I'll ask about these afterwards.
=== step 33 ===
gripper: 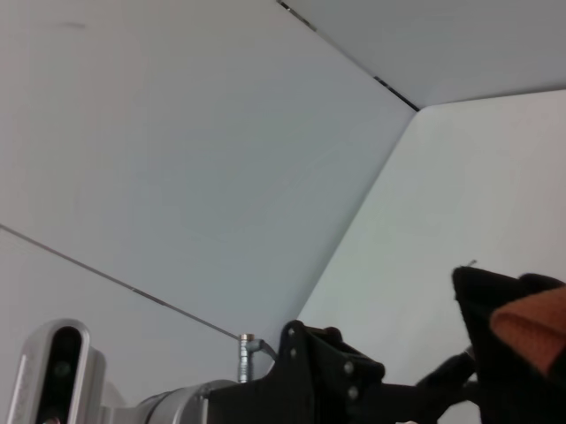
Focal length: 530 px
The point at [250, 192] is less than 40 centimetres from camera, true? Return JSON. {"answer": false}
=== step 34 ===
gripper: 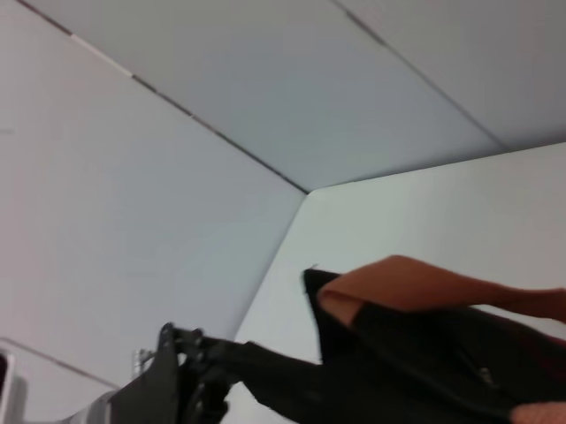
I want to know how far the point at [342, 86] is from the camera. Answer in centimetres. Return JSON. {"answer_cm": 57.7}
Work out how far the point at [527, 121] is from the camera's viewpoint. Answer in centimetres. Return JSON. {"answer_cm": 50.0}
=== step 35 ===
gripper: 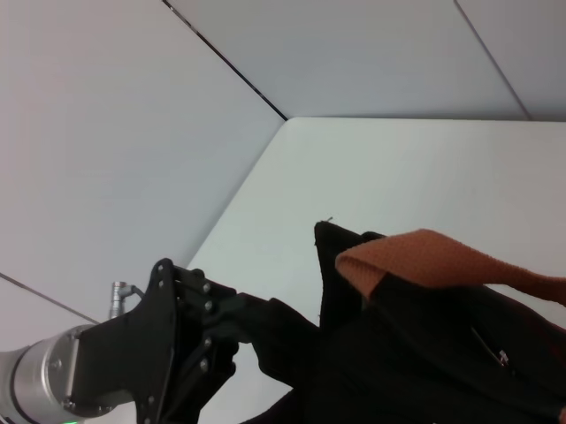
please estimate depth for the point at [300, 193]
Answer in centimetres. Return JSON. {"answer_cm": 70.4}
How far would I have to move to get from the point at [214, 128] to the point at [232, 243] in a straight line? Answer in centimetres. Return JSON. {"answer_cm": 17.7}
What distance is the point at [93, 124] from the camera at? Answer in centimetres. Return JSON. {"answer_cm": 69.6}
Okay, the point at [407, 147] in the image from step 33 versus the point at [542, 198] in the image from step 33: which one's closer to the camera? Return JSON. {"answer": "point at [542, 198] in the image from step 33"}
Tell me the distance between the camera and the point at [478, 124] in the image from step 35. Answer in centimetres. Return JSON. {"answer_cm": 55.0}
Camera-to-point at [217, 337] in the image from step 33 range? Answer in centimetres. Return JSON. {"answer_cm": 72.0}
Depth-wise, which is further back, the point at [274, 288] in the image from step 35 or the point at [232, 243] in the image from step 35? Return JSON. {"answer": "point at [232, 243] in the image from step 35"}
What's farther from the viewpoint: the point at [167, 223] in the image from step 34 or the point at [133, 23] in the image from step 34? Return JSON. {"answer": "point at [167, 223] in the image from step 34"}
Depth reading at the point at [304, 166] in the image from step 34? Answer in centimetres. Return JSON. {"answer_cm": 82.9}
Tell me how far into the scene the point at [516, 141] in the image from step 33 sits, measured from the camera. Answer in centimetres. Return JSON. {"answer_cm": 55.5}
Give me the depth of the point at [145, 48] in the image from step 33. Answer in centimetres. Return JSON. {"answer_cm": 64.0}
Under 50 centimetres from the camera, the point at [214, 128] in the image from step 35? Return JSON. {"answer": false}
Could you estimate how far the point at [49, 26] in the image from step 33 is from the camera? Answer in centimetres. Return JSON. {"answer_cm": 60.2}
